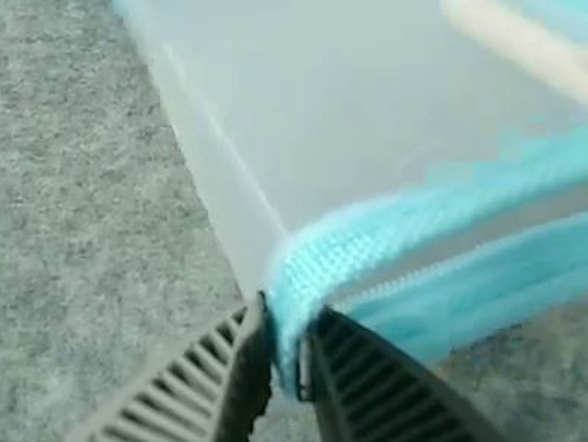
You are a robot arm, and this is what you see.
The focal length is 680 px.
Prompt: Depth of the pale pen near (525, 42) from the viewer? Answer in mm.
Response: about 215 millimetres

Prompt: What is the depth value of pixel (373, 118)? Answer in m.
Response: about 0.207 metres

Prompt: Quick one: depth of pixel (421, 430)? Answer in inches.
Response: about 3.5 inches

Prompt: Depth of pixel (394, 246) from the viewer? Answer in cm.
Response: about 12.8 centimetres

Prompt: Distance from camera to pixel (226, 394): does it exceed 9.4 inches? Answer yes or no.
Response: no

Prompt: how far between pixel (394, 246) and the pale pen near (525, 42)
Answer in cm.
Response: about 12.0 centimetres

